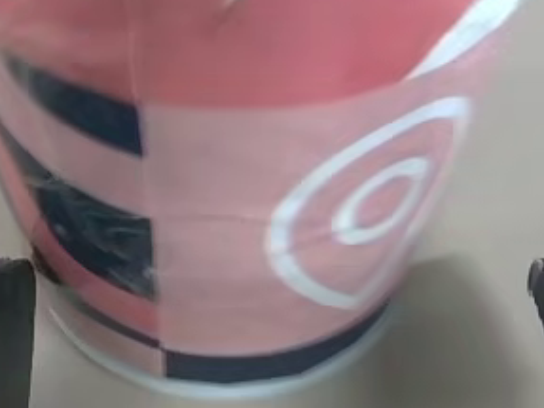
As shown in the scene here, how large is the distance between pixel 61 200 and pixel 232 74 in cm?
2.3

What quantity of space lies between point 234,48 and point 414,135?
2.2 centimetres

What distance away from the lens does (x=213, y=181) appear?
6.8 centimetres

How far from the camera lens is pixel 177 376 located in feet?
0.310

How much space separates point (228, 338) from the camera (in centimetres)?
8.6

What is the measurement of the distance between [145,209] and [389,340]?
0.164 feet

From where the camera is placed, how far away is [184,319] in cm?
8.4

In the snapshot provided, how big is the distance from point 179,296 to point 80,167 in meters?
0.022

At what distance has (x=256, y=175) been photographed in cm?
6.7

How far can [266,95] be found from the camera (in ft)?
0.201

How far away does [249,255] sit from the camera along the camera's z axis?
0.248 feet

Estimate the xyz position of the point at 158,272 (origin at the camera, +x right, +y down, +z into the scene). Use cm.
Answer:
(-1.2, 0.7, 7.6)

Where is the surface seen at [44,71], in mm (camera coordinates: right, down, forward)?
(-19, -11, 60)

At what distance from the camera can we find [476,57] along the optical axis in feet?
0.229

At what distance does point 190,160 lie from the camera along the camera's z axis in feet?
0.214

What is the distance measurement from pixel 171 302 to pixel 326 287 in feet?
0.058

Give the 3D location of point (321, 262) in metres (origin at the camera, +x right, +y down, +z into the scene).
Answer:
(0.005, 0.006, 0.080)
